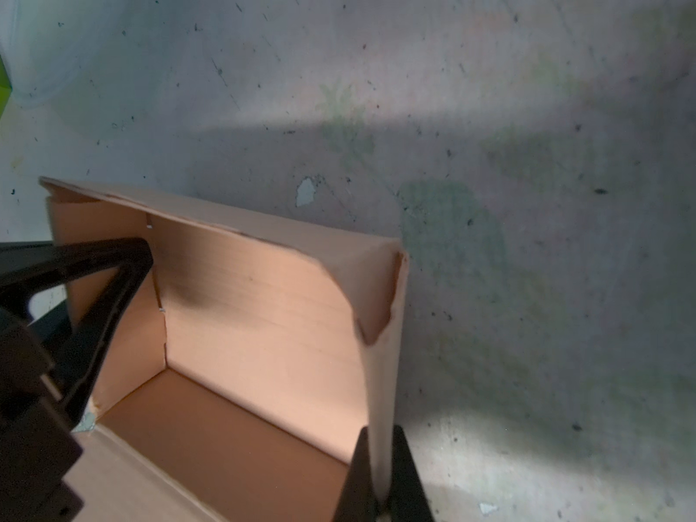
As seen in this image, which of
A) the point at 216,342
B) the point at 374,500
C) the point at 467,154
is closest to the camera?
the point at 374,500

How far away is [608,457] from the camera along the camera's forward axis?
0.272ft

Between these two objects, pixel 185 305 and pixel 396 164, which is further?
pixel 185 305

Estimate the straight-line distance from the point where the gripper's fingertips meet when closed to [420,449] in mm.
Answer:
35

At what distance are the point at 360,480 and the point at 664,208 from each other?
0.351 feet

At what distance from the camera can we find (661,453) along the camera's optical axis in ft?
0.251

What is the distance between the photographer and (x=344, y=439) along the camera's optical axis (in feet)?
0.410

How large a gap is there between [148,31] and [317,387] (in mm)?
199

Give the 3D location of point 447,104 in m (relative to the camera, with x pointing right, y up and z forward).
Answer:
(0.035, 0.051, 0.102)

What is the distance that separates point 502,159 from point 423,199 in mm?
29

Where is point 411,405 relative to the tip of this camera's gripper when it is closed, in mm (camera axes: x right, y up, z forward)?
(17, 0, 23)

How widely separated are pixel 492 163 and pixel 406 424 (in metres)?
0.099

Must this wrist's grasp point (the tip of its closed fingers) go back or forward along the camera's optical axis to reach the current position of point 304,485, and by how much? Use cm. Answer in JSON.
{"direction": "forward", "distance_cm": 3.3}

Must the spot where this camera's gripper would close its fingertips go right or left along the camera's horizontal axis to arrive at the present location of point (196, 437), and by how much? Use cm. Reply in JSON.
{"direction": "left", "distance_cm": 8.1}

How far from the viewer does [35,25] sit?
236mm

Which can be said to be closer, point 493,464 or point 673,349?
point 673,349

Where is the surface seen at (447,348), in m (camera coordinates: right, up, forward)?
(0.038, -0.031, 0.106)

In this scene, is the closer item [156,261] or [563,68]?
[563,68]

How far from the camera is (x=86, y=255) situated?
0.432 feet

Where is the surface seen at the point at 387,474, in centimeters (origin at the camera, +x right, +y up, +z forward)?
(1.0, -4.9, 6.9)

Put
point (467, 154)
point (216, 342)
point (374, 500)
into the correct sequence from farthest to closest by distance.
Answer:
1. point (216, 342)
2. point (467, 154)
3. point (374, 500)

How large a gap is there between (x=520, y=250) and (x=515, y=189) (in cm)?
1.9

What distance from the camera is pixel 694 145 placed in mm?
71

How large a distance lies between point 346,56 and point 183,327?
0.143m

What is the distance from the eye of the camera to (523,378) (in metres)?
0.094

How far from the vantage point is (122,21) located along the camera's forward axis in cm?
18.9

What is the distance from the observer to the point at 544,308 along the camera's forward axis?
0.295ft
